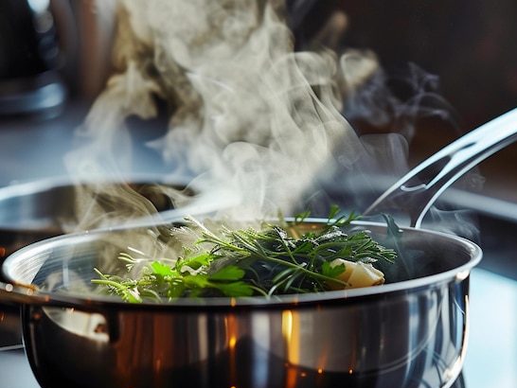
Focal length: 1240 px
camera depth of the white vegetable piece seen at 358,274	61.3 cm
